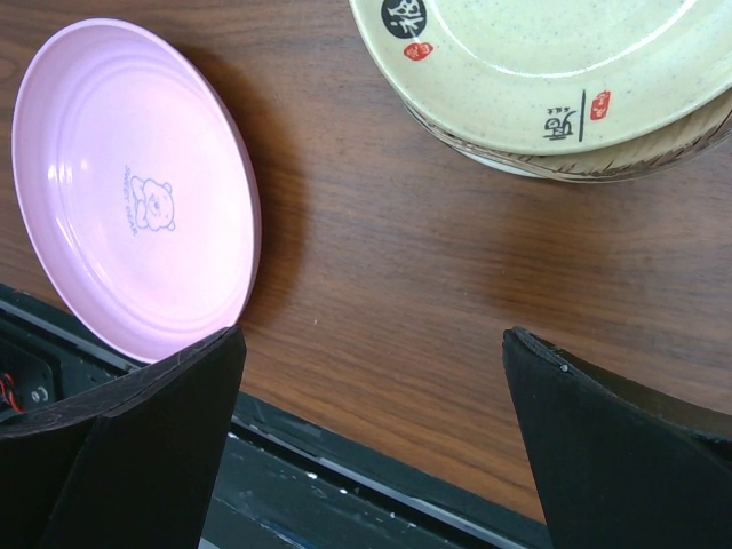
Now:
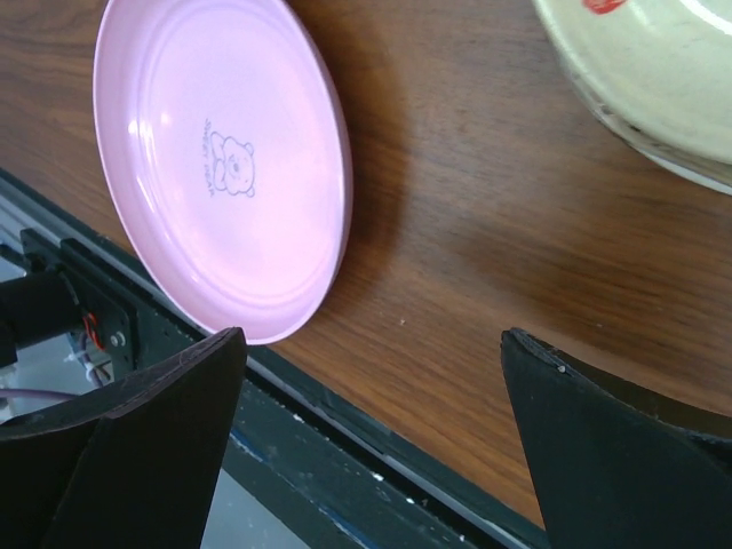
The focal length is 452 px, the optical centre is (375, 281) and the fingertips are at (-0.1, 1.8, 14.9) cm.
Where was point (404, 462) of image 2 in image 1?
[334, 456]
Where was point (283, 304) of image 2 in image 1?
[207, 325]
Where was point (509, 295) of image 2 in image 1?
[398, 282]
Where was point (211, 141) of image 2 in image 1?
[131, 185]
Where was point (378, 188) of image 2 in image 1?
[281, 208]
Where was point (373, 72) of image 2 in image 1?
[268, 115]
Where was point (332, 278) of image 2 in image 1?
[249, 292]
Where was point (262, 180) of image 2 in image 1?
[181, 214]
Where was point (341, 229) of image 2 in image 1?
[254, 247]
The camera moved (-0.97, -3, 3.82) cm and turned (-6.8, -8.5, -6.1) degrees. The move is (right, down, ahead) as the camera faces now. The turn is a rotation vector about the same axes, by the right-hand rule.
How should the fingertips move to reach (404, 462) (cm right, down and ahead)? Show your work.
Match in image 1: (334, 456)
Lens distortion: small
Corrected for the turn = (334, 456) rotated by (6.8, 8.5, 6.1) degrees = (387, 394)
Disparity in y = 394 - 462 = -68 px
Pixels from centre = 394 - 281 = 113 px
Depth = (focal length * move down - pixels from centre * move ahead) / disparity = (452 * (-3) - 113 * 3.82) / (-68) = (-1356 - 431.66) / (-68) = -1787.66 / (-68) = 26.3 cm
Right of the camera = (x - centre x) * depth / focal length = (404 - 375) * 26.3 / 452 = 1.7 cm
Down from the camera = (y - centre y) * depth / focal length = (462 - 281) * 26.3 / 452 = 10.5 cm
From the fingertips = (right, down, depth) - fingertips = (1.7, 10.5, 26.3) - (-0.1, 1.8, 14.9) = (1.8, 8.7, 11.4) cm
Between the fingers? no
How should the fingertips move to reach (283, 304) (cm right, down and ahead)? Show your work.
Match in image 1: (207, 325)
Lens distortion: small
Corrected for the turn = (207, 325) rotated by (6.8, 8.5, 6.1) degrees = (279, 257)
Disparity in y = 257 - 304 = -47 px
Pixels from centre = 257 - 281 = -24 px
Depth = (focal length * move down - pixels from centre * move ahead) / disparity = (452 * (-3) - (-24) * 3.82) / (-47) = (-1356 - (-91.68)) / (-47) = -1264.32 / (-47) = 26.9 cm
Right of the camera = (x - centre x) * depth / focal length = (283 - 375) * 26.9 / 452 = -5.5 cm
Down from the camera = (y - centre y) * depth / focal length = (304 - 281) * 26.9 / 452 = 1.4 cm
From the fingertips = (right, down, depth) - fingertips = (-5.5, 1.4, 26.9) - (-0.1, 1.8, 14.9) = (-5.4, -0.4, 12.0) cm
Between the fingers? no
